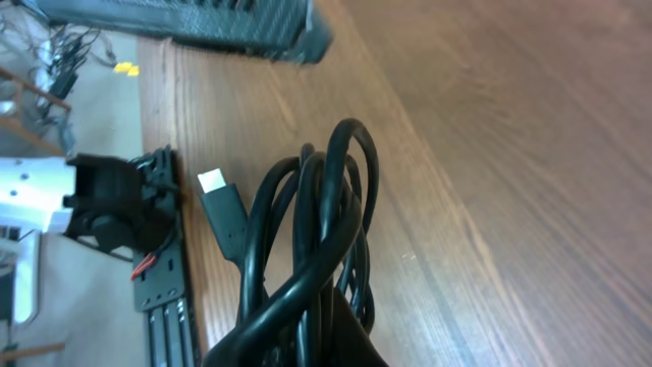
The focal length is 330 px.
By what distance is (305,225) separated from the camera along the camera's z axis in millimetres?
81

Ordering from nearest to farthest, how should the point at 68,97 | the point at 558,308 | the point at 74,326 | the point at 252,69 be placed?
the point at 558,308
the point at 252,69
the point at 74,326
the point at 68,97

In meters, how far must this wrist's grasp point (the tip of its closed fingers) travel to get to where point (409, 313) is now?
0.318

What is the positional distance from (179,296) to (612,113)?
0.611 meters

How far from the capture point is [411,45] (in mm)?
556

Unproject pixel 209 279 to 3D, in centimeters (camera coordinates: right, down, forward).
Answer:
(-15.2, 13.1, 44.0)

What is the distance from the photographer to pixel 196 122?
57.4cm

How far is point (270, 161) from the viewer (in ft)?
1.660

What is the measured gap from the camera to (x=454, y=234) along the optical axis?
40.3 cm

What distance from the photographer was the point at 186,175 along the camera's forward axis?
52.7cm

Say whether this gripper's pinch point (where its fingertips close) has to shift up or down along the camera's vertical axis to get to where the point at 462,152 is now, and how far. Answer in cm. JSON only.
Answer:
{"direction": "up", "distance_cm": 7.5}

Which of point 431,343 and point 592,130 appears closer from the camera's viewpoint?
point 431,343

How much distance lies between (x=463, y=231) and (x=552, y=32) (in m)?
0.365

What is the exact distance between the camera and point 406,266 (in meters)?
0.398

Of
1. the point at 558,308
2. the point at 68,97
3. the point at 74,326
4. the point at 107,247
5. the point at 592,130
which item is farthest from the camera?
the point at 68,97

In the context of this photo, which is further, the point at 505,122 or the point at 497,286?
the point at 505,122

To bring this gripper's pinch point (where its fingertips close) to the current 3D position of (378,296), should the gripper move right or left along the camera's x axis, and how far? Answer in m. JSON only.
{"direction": "right", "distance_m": 0.065}

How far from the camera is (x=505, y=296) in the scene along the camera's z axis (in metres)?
0.363

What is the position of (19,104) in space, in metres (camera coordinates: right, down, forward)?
(-1.621, -0.412, 1.751)

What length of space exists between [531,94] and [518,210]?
184 mm

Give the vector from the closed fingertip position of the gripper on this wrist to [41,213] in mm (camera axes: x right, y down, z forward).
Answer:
(-265, -5, 213)

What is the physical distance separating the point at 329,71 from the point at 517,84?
289 mm

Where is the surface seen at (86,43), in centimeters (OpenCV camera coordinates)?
(-163.3, -95.2, 225.3)

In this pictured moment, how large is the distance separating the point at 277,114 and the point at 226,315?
311 millimetres

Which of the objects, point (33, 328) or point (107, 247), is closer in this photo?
point (107, 247)

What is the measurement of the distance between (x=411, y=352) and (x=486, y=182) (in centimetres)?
22.7

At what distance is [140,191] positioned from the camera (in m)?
0.371
